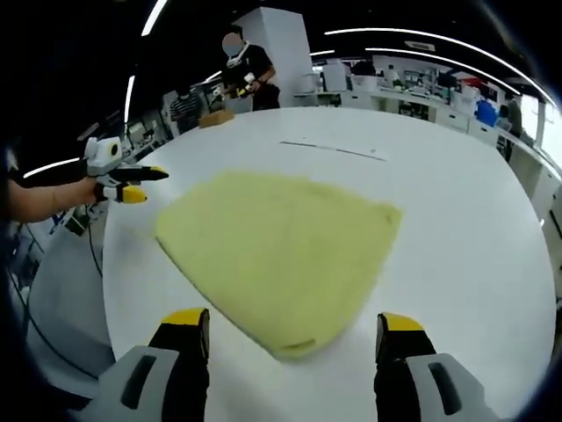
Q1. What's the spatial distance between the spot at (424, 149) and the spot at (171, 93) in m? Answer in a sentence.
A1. The distance from the spot at (424, 149) to the spot at (171, 93) is 6.273 metres.

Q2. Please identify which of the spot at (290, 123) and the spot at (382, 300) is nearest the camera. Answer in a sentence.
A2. Measured from the camera, the closer of the spot at (290, 123) and the spot at (382, 300) is the spot at (382, 300).

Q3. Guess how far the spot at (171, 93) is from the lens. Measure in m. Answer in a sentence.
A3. The camera sees the spot at (171, 93) at a depth of 3.625 metres.

